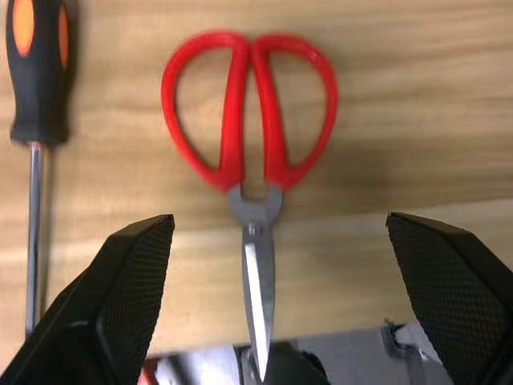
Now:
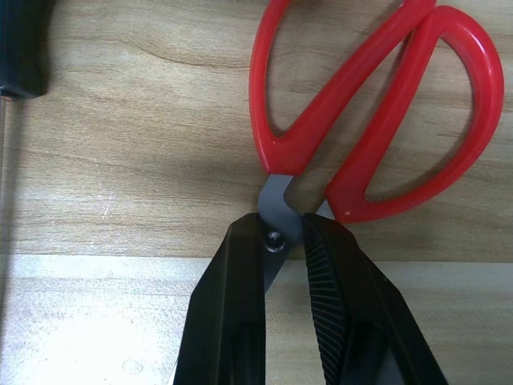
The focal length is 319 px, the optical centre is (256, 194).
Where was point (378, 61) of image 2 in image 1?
[243, 108]
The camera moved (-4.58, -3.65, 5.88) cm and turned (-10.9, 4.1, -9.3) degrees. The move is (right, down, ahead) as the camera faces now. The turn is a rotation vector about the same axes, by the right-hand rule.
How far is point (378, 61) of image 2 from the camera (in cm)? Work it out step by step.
Match in image 1: (243, 108)
Lens distortion: small
With the camera's turn undone = (243, 108) rotated by (10.9, -4.1, 9.3) degrees = (239, 35)
Parallax in x = 239 − 378 = -139 px
Pixels from centre = 239 − 256 = -17 px
Depth = (focal length × move right − pixels from centre × move ahead) ÷ parallax = (319 × (-4.58) − (-17) × 5.88) ÷ (-139) = (-1461.02 − (-99.96)) ÷ (-139) = -1361.06 ÷ (-139) = 9.8 cm
